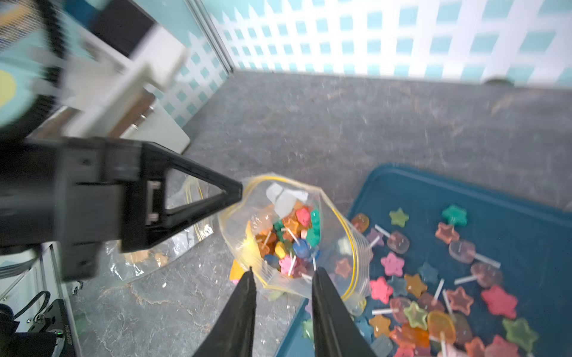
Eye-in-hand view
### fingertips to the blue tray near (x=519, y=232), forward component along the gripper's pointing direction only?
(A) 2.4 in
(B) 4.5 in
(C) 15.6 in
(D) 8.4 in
B

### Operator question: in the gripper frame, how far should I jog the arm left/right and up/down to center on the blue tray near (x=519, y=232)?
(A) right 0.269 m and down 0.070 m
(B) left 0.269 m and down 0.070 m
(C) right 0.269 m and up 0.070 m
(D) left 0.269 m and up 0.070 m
A

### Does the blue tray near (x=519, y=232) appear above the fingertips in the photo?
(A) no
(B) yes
B

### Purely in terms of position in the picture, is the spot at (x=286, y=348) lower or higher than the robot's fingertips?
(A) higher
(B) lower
B

